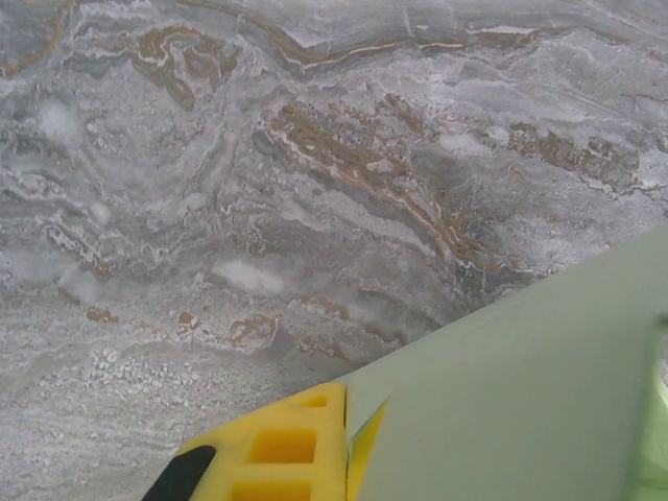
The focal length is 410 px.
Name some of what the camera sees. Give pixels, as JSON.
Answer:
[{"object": "green wall", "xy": [522, 385]}]

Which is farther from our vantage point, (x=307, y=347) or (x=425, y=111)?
(x=425, y=111)

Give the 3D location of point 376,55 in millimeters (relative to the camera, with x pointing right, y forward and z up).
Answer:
(23, 254, 122)

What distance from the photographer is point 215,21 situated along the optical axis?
0.225m

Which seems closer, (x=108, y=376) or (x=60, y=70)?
(x=108, y=376)

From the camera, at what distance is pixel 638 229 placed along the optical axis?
290 millimetres

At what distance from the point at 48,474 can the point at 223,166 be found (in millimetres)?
145

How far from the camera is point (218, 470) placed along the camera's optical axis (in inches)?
2.26

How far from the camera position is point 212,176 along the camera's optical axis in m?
0.200

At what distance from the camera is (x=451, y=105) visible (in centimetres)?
26.3

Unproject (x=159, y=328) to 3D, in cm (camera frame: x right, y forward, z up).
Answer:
(-7.7, 17.5, -3.3)

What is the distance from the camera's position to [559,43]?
0.317 metres

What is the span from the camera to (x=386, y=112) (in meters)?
0.245

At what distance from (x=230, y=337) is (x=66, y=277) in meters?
0.072

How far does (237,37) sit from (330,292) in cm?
15.1

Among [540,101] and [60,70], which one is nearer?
[60,70]

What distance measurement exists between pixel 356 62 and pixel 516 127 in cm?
11.7

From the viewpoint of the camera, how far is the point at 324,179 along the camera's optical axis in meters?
0.219
